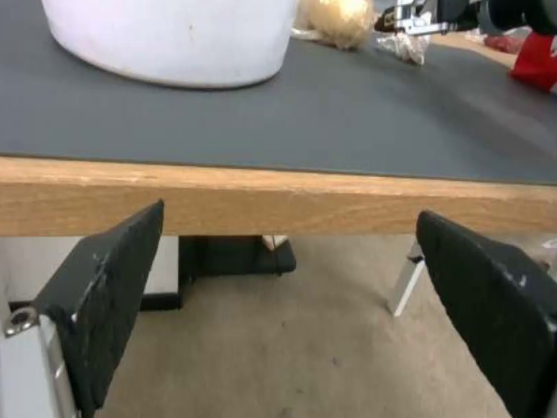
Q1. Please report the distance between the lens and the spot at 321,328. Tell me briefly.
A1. 44.8 in from the camera.

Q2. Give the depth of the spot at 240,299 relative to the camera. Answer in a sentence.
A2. That's 45.4 in.

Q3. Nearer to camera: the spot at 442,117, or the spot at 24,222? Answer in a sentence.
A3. The closer one is the spot at 24,222.

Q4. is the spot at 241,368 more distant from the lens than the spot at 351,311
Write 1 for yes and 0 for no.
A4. 0

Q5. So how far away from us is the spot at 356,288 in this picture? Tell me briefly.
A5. Roughly 52.1 in from the viewpoint.

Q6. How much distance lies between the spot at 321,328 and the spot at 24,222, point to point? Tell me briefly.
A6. Roughly 42.4 in in a straight line.

